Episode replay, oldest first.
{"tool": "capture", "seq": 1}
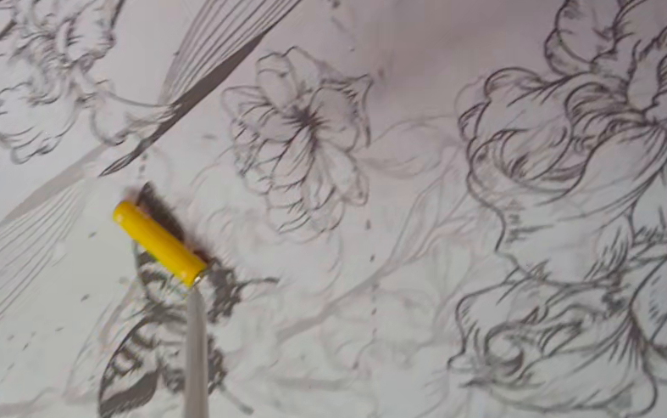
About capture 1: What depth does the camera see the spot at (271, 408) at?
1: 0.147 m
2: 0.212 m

2

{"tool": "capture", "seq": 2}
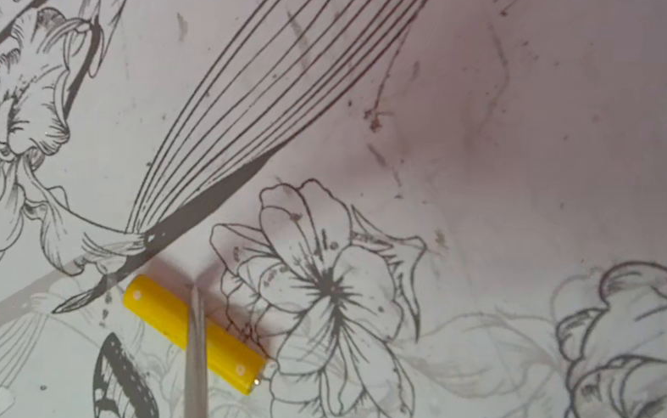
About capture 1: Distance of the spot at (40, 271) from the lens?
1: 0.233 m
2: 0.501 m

1

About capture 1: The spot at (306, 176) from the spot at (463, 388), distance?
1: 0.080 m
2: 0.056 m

1

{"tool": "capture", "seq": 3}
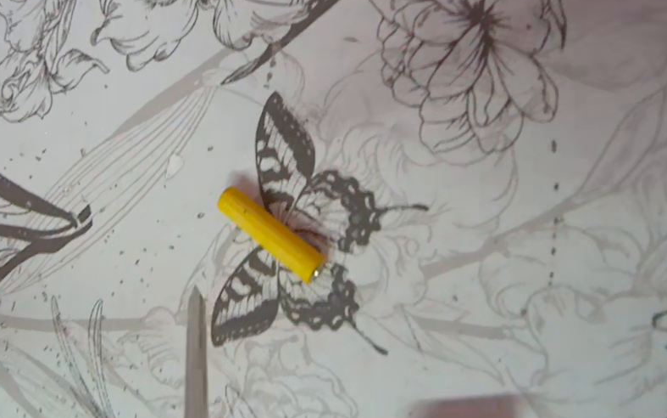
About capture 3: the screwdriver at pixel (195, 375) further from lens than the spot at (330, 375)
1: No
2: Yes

1

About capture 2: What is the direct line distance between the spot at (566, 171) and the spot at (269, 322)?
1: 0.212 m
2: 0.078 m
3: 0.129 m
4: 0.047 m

2

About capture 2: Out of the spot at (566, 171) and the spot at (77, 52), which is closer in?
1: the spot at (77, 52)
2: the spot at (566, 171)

2

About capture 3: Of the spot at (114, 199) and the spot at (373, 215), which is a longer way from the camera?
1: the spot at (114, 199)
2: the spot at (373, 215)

1

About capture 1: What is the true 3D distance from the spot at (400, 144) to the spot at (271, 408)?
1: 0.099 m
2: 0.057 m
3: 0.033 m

1

